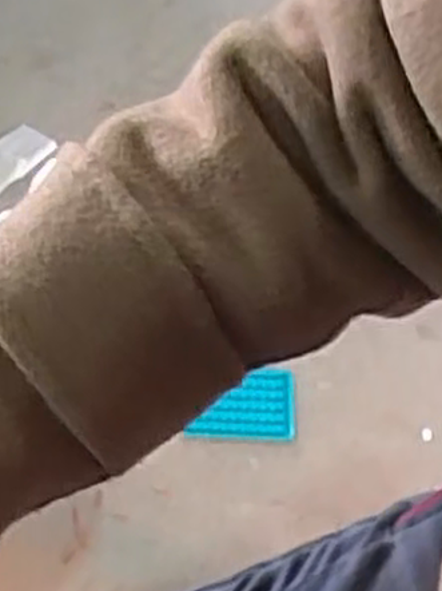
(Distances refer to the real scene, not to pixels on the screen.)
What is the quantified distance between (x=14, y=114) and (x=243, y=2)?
0.457m

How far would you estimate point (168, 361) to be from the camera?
0.286 m

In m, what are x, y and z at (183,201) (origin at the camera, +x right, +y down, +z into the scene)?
(-0.011, -0.028, 0.298)

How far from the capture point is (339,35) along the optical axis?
29.8 cm

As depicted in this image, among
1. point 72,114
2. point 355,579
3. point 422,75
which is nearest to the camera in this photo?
point 422,75

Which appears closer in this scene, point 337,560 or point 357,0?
point 357,0

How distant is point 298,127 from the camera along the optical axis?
0.303 m

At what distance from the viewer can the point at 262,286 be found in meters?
0.294

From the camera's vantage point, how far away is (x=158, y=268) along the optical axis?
0.899 ft

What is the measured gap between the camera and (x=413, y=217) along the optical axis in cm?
31.1

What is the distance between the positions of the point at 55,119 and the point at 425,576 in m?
1.186

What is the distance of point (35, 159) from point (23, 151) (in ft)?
0.069

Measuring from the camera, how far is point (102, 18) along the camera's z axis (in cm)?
156.7

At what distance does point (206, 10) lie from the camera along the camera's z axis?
163.1 centimetres

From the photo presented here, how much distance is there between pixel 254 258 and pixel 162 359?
0.041 meters

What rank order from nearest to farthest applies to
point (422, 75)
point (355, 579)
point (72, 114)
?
point (422, 75) → point (355, 579) → point (72, 114)

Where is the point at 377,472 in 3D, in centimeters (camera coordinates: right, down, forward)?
(17.2, 19.6, 109.7)

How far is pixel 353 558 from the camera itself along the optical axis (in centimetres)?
41.1

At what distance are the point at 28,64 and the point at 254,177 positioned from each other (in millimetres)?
1295

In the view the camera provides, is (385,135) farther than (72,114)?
No

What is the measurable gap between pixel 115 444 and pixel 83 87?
1.279 meters

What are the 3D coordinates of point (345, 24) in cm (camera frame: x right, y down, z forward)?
(3.6, -7.9, 29.7)

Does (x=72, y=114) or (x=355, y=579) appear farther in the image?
(x=72, y=114)
